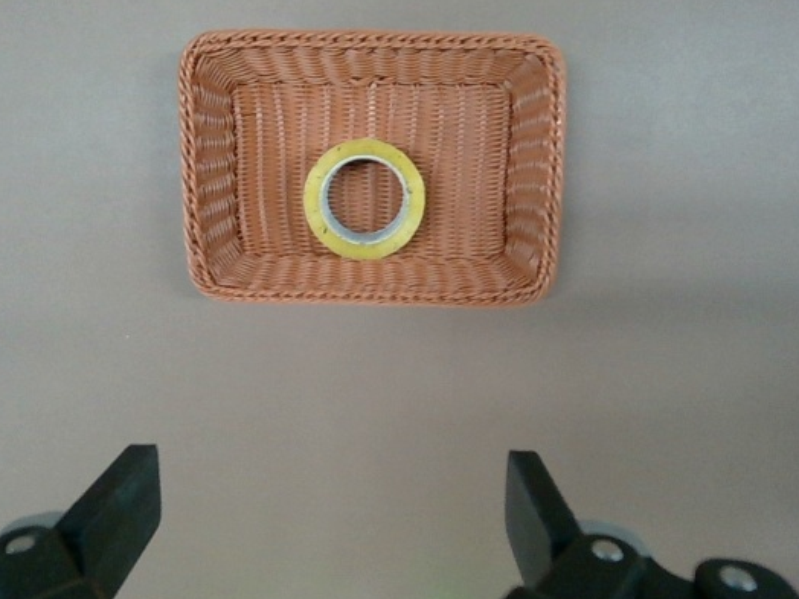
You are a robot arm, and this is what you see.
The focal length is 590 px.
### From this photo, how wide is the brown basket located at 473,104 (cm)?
24 cm

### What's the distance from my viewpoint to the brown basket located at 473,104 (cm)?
58 cm

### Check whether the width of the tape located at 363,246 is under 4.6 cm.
no

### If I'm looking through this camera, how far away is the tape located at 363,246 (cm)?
56 cm

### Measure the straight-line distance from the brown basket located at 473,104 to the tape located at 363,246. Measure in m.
0.18 m

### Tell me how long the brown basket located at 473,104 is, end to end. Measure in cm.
34 cm

